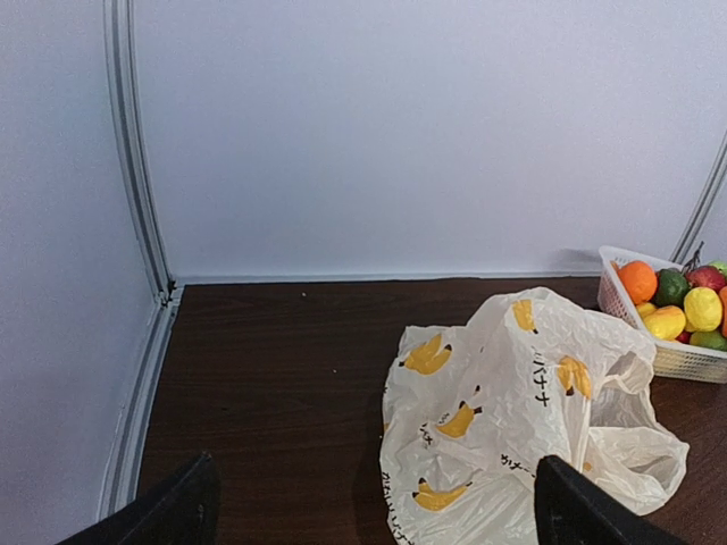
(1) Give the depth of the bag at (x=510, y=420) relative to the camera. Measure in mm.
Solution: It's 247 mm away.
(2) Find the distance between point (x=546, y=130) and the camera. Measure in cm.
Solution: That's 55.6 cm.
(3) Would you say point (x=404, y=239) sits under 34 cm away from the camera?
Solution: no
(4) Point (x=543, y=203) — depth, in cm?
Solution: It's roughly 64.6 cm from the lens.
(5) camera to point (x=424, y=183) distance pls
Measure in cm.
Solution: Approximately 58.6 cm.
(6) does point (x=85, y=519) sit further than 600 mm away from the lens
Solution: no
